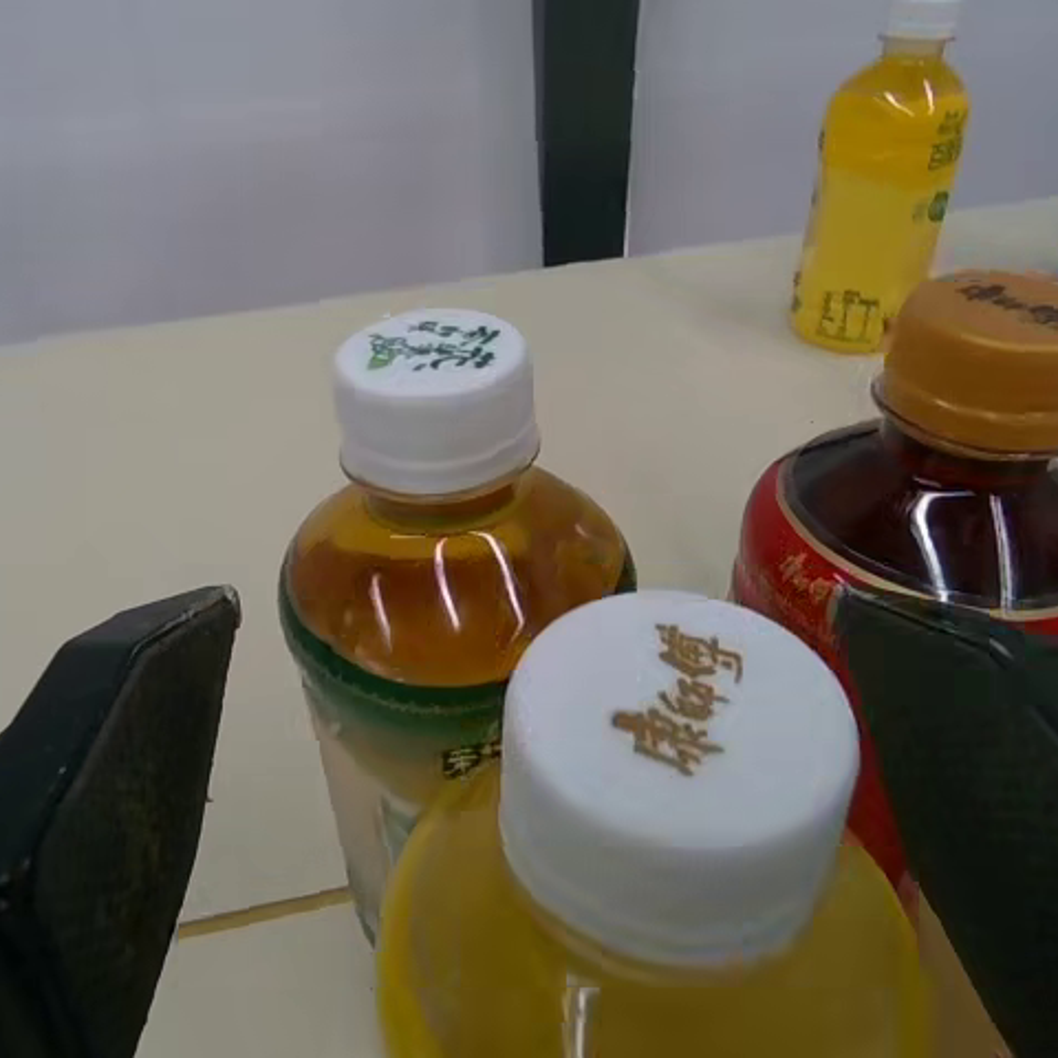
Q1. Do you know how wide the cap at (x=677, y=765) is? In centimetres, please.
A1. It measures about 2.6 centimetres.

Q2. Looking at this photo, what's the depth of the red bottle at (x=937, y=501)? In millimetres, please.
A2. About 133 millimetres.

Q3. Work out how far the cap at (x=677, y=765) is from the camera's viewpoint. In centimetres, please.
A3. It's roughly 6.6 centimetres from the lens.

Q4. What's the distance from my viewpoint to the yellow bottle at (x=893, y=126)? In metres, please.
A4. The depth is 0.375 metres.

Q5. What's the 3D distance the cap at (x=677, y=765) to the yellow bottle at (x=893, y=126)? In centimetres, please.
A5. The distance is about 40.5 centimetres.

